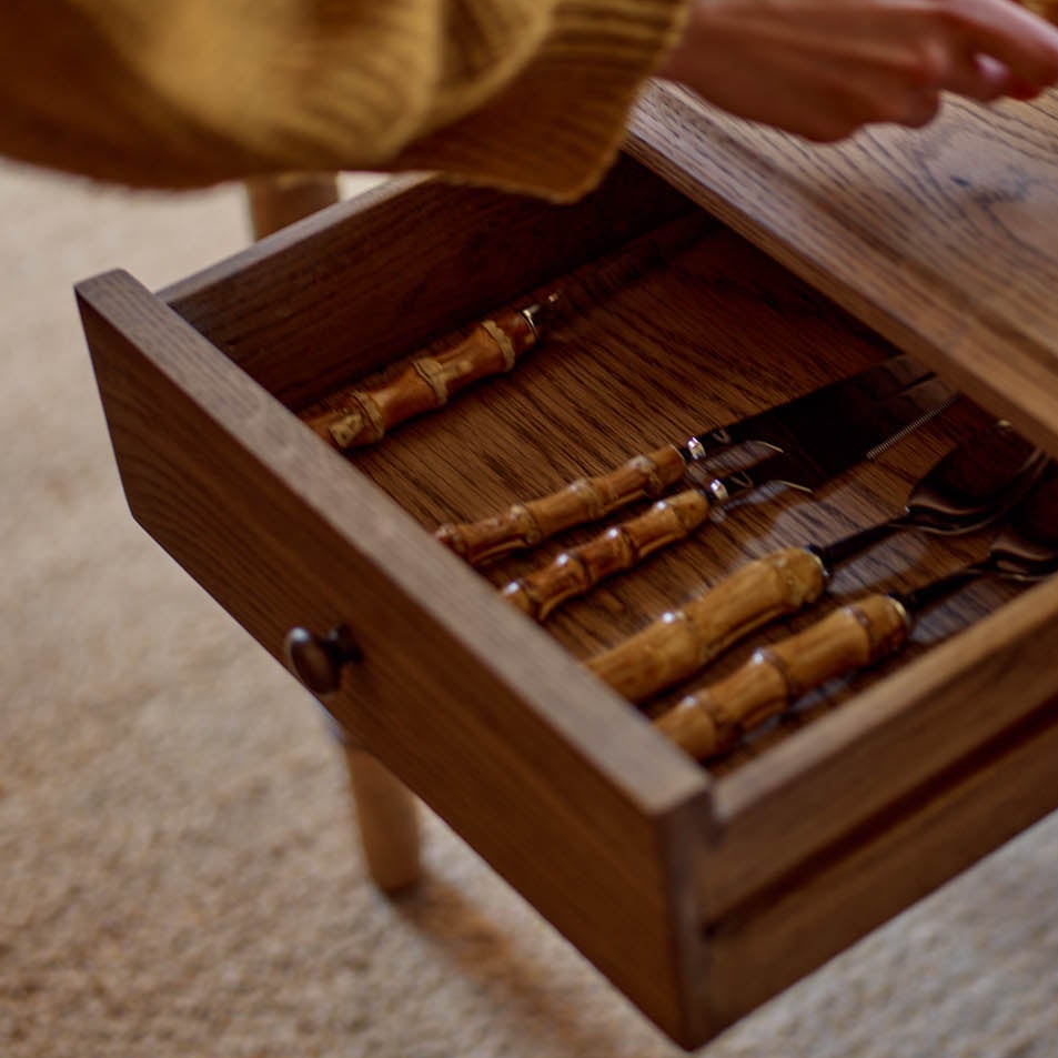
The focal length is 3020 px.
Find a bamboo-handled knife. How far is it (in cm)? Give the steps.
Location: (708, 461)
Edges: (450, 548), (931, 381)
Apparent span = √((931 − 450)² + (548 − 381)²) = 509 px
Physical span ≈ 19.9 cm
Distance = focal length × physical span / apparent span = 3020 × 19.9 / 509 = 118.1 cm
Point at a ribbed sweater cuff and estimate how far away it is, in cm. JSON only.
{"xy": [581, 57], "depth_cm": 102.7}
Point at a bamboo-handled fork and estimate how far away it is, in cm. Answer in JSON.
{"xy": [859, 637], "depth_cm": 107.3}
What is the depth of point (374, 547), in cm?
101.1
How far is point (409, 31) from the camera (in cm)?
96.3
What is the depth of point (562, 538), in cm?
116.3
